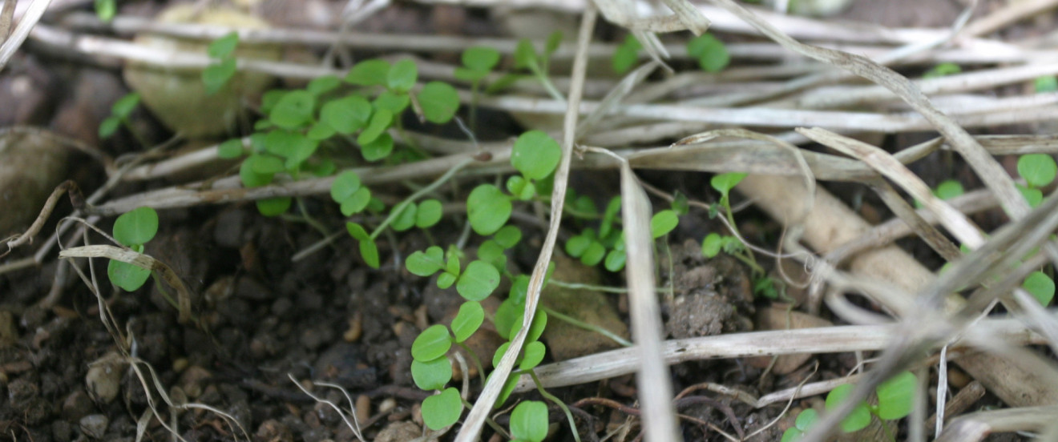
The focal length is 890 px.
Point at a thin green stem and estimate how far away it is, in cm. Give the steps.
Pixel: (418, 195)
Endpoints: (370, 236), (473, 158)
Span in the image = √((473 − 370)² + (236 − 158)²) = 129 px
True span ≈ 2.1 cm
Distance from the camera = focal length × true span / span in the image = 890 × 2.1 / 129 = 14.5 cm
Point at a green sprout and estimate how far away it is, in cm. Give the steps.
Pixel: (135, 240)
Endpoints: (124, 289), (141, 207)
Span in the image = √((141 − 124)² + (289 − 207)²) = 84 px
True span ≈ 1.2 cm
Distance from the camera = focal length × true span / span in the image = 890 × 1.2 / 84 = 12.7 cm
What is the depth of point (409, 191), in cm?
16.6
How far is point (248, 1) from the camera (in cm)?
20.0
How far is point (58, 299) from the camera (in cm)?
14.5
